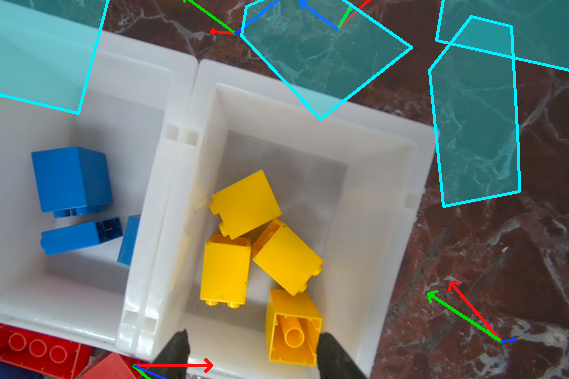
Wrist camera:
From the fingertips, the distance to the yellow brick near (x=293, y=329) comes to 7.7 centimetres.
